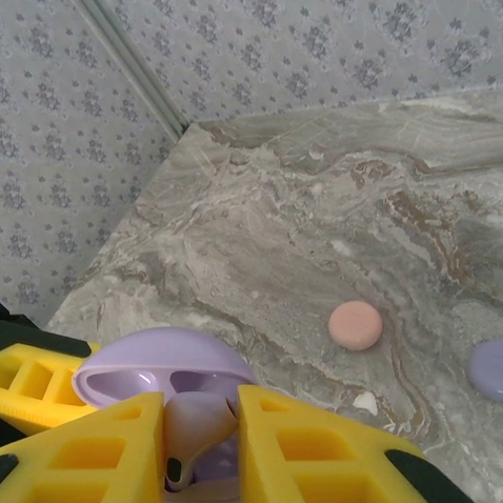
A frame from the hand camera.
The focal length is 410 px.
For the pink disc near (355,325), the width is 4.8 centimeters.
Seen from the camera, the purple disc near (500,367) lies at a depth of 30.7 centimeters.
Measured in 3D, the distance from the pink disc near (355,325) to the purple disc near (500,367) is 11.5 centimeters.
